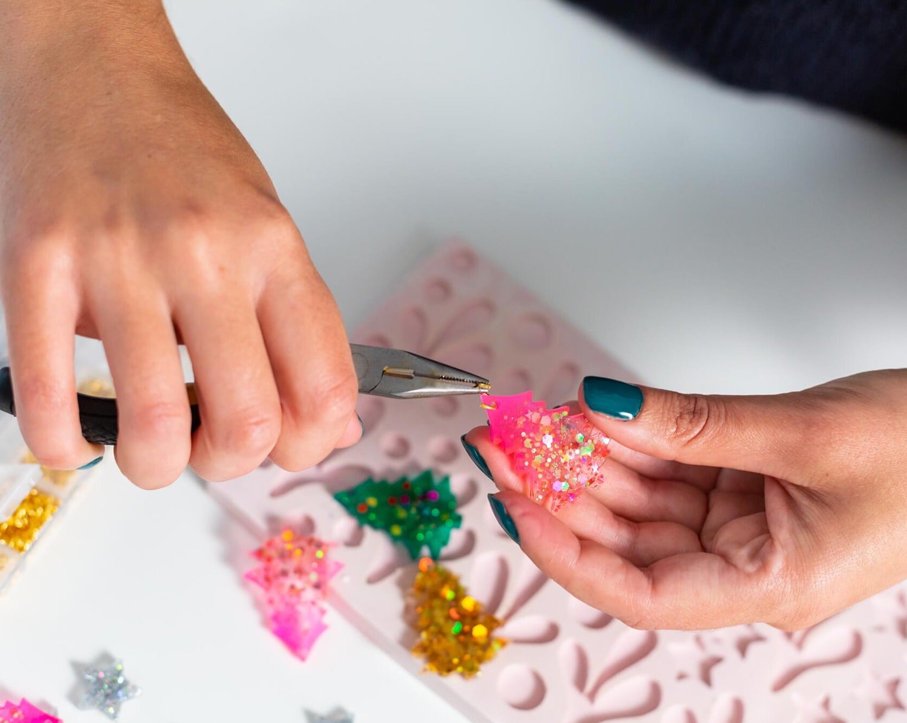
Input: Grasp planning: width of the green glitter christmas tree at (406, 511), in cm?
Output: 2.4 cm
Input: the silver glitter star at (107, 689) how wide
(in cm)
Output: 1.5 cm
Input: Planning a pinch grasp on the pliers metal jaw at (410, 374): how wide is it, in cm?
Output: 1.1 cm
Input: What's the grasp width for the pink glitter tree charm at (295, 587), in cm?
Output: 2.4 cm
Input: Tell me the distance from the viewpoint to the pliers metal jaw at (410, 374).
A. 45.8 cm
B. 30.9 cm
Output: B.
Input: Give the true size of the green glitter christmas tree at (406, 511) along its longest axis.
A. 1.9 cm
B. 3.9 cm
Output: B.
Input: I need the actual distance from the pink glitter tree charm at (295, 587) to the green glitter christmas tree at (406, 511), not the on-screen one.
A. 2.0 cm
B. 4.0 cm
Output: B.
